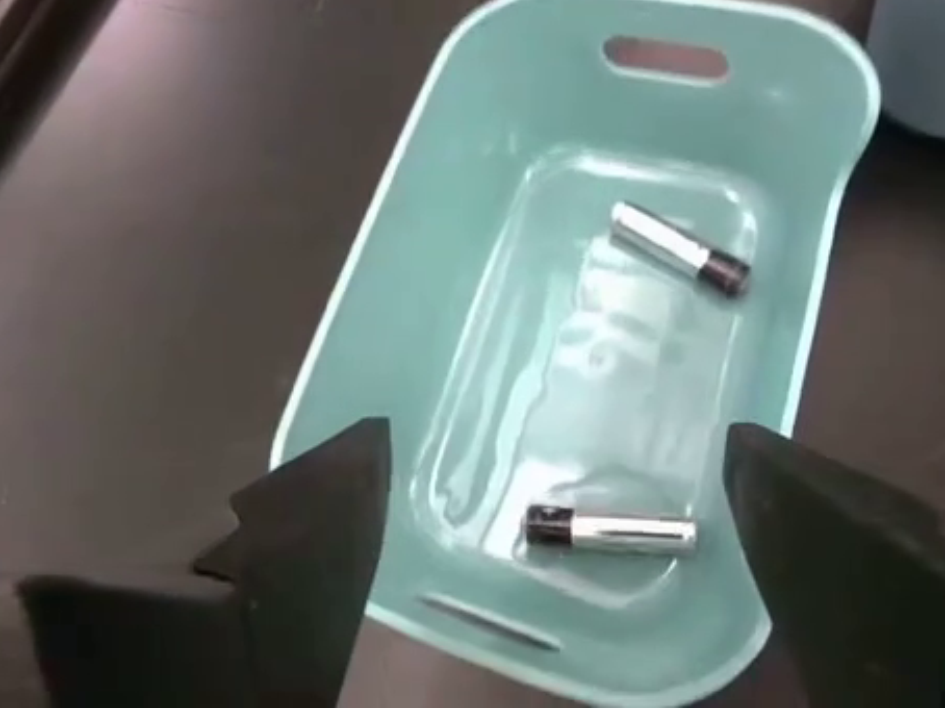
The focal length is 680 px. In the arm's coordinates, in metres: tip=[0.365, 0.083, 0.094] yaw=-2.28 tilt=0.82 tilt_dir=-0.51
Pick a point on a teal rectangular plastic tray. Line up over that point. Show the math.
Teal rectangular plastic tray: pixel (560, 371)
Spot straight below the gripper: (598, 533)
Gap right in the image ≈ -0.007 m
Gap up in the image ≈ 0.044 m
Image right, in the arm's axes = (cos(yaw), sin(yaw)) = (cos(-2.28), sin(-2.28)) = (-0.651, -0.759)
Image up, in the arm's axes = (-sin(yaw), cos(yaw)) = (0.759, -0.651)
Move = gap right × image right + gap up × image up = -0.007 × (-0.651, -0.759) + 0.044 × (0.759, -0.651) = (0.038, -0.023) m
New position = tip + move = (0.365, 0.083) + (0.038, -0.023) = (0.403, 0.060) m
Distance to move = √(0.038² + (-0.023)²) = 0.044 m
Already lined up (within 0.02 m)? 0.044 ≥ 0.02, so no
